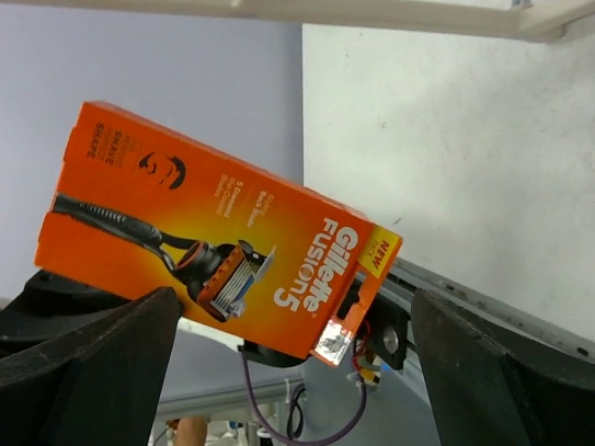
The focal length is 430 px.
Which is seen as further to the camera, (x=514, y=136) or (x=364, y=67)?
(x=364, y=67)

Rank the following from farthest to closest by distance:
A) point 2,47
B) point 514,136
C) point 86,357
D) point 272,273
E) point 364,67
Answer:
point 2,47
point 364,67
point 514,136
point 272,273
point 86,357

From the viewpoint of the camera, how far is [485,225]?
1.066 feet

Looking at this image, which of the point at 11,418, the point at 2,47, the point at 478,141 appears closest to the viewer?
the point at 11,418

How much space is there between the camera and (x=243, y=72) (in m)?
0.74

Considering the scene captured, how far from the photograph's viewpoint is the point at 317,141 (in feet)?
2.23

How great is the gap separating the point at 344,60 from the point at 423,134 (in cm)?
21.1

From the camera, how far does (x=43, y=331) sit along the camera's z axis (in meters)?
0.26

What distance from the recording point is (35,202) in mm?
671

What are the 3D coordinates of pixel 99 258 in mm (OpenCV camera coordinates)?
(-114, 20, 246)

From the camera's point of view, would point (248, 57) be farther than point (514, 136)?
Yes

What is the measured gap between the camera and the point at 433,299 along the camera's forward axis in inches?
5.08

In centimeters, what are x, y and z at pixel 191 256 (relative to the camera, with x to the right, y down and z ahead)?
(-6.2, 2.0, 25.1)

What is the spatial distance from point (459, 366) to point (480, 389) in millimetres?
11

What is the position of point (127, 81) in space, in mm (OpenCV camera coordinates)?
(-272, -226, 692)

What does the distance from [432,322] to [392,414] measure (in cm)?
41.3

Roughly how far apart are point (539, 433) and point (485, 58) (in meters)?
0.30

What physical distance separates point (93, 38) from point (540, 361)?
0.76 m

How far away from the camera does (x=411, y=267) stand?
43.6 cm

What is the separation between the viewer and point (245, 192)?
24.5 cm

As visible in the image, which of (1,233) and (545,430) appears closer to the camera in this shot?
(545,430)

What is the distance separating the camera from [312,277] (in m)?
0.26

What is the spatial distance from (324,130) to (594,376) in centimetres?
59.3
